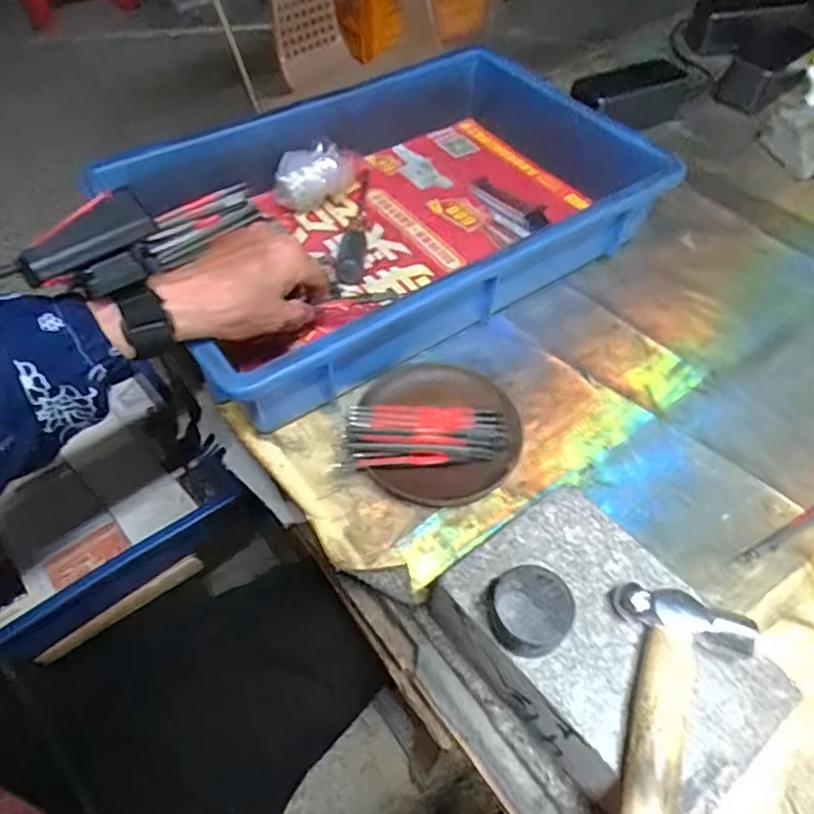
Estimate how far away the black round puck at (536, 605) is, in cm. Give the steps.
Endpoints: (531, 563), (531, 658)
Actual size ≈ 4.5 cm
Apparent size = 658 - 563 = 95 px
Focal length ≈ 600 px
Depth = focal length · actual size / apparent size = 600 · 4.5 / 95 = 28.4 cm
